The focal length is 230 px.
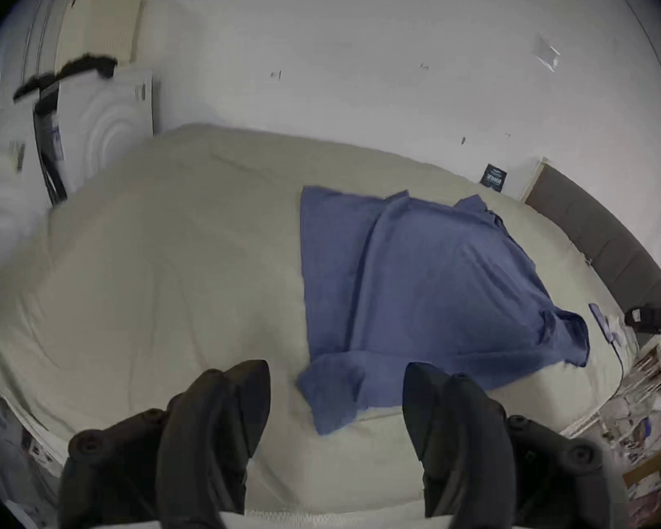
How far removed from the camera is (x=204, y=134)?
2.451 ft

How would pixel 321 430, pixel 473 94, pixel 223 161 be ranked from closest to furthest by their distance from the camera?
1. pixel 321 430
2. pixel 223 161
3. pixel 473 94

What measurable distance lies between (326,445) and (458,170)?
1354 mm

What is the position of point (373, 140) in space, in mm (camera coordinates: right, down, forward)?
(204, -598, 1013)

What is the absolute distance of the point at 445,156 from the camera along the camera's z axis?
3.436ft

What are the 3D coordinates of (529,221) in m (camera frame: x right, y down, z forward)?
(0.906, -0.200, 0.800)

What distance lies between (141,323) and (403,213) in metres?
0.51

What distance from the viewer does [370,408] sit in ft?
0.70

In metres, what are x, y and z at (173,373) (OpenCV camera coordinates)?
(-0.168, 0.115, 0.194)

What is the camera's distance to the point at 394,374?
0.24m

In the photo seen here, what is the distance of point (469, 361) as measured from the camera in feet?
0.89

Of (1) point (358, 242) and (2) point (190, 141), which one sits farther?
(2) point (190, 141)

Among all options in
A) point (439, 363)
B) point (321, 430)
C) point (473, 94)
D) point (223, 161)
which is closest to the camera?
point (321, 430)

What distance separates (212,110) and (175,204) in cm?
83.9

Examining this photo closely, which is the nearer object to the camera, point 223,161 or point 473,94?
point 223,161

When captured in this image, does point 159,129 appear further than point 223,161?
Yes

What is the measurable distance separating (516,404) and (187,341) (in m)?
0.45

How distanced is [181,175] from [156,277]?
339mm

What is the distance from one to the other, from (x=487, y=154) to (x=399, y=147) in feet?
1.75

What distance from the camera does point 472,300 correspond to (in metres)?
0.35

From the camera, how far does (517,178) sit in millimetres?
1090

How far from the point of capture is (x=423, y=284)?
1.162 feet

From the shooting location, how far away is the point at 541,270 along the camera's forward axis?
1.690 ft
